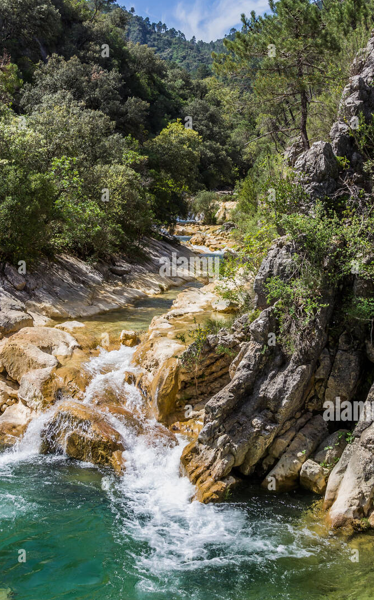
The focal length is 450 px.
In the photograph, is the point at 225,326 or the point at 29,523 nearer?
the point at 29,523

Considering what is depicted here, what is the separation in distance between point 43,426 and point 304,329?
635cm

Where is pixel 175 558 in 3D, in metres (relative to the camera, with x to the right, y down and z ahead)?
(-0.19, 4.14, 7.24)

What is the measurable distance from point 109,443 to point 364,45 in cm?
1579

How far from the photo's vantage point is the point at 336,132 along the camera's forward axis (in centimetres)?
1056

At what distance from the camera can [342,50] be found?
1652 centimetres

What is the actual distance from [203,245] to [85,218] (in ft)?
56.9

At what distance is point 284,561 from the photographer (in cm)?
701

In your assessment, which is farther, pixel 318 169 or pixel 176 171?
pixel 176 171

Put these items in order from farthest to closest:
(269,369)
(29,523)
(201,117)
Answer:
(201,117), (269,369), (29,523)

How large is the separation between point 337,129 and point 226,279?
4.85m

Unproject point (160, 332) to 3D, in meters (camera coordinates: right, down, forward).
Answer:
(-0.83, 0.99, 13.86)

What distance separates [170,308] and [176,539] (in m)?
11.5

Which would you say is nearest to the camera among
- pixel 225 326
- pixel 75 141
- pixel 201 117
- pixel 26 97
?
pixel 225 326

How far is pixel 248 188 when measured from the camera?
28.0 metres

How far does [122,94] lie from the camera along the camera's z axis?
46101 millimetres

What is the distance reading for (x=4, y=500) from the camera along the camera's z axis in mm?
8441

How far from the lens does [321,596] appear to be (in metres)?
6.28

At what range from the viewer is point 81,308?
18.3 meters

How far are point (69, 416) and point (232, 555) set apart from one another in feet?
15.9

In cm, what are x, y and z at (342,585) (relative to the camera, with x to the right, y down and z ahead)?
(220, 404, 639)

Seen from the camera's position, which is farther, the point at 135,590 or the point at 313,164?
the point at 313,164

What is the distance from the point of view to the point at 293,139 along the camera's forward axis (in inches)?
836
